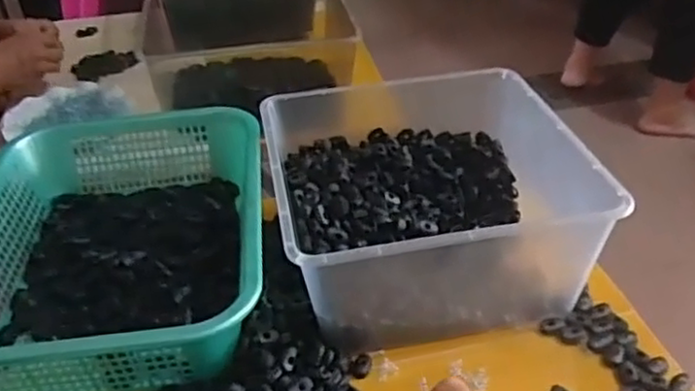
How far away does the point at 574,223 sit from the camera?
0.744 metres

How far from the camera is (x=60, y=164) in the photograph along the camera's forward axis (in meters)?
0.839

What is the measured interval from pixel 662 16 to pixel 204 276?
156.5 cm

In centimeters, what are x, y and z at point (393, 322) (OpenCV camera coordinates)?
(4.2, 11.6, 62.8)

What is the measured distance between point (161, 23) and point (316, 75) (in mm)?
280

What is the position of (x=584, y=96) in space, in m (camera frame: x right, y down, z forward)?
(0.695, -0.290, 2.012)

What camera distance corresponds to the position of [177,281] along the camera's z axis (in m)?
0.704

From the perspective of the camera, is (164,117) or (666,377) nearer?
(666,377)

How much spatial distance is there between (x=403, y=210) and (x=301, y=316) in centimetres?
18.0

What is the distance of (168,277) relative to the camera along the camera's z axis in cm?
70.6

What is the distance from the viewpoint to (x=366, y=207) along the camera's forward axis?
71.2cm

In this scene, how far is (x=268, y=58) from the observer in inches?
45.19

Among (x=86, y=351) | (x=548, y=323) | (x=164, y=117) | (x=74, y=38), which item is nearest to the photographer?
(x=86, y=351)

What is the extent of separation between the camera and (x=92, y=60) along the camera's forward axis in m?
1.189

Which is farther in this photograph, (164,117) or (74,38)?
(74,38)

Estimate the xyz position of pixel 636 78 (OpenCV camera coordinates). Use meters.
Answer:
(0.791, -0.322, 1.880)

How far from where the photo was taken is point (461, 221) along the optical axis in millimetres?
764

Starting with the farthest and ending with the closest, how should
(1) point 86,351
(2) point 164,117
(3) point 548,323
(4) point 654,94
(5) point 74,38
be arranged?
(4) point 654,94 > (5) point 74,38 > (2) point 164,117 > (3) point 548,323 > (1) point 86,351

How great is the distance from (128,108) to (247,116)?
0.288 metres

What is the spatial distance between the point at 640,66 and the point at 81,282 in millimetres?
1658

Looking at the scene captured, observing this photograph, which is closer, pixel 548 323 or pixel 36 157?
pixel 548 323

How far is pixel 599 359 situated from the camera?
621 mm

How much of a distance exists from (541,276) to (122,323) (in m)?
0.421
